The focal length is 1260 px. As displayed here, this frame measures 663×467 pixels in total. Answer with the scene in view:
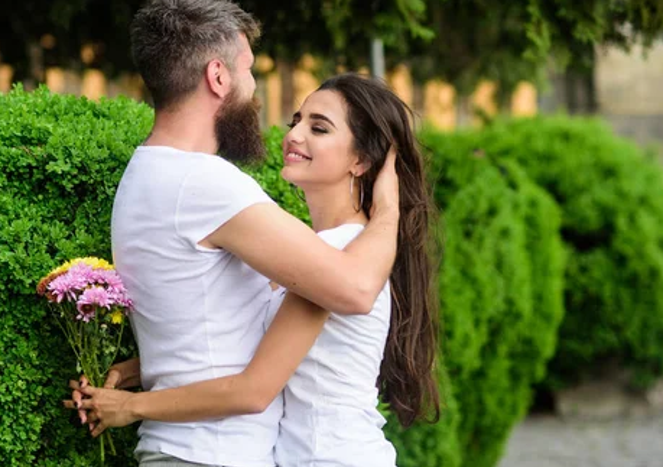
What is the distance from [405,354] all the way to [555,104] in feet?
38.4

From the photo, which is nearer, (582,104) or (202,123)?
(202,123)

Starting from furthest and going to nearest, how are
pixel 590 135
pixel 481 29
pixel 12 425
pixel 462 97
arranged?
pixel 590 135, pixel 462 97, pixel 481 29, pixel 12 425

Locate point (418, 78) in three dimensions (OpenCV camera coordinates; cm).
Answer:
(59, -105, 859)

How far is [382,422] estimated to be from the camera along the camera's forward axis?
2.91 m

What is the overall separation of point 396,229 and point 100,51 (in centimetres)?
468

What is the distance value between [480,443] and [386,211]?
4.22 meters

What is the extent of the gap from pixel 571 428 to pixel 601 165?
2.13 metres

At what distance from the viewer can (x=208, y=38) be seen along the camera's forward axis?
2.86 meters

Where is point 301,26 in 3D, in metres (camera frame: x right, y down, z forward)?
(-0.14, -0.98, 5.99)

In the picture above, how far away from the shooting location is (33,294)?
3259 mm

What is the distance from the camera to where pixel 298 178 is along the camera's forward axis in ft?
9.81

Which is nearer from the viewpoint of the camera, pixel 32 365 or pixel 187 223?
pixel 187 223

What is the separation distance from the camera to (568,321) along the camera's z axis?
1006 cm

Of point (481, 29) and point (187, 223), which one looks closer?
point (187, 223)

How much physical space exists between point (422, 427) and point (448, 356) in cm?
50

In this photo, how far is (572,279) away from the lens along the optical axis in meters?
10.0

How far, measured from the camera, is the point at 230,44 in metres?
2.89

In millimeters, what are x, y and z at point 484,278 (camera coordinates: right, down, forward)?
(767, 224, 6304)

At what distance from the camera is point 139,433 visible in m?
2.92

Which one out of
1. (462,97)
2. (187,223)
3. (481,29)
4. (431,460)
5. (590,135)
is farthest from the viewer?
(590,135)

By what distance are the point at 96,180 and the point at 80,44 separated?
3.87 metres

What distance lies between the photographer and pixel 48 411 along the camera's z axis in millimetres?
3277
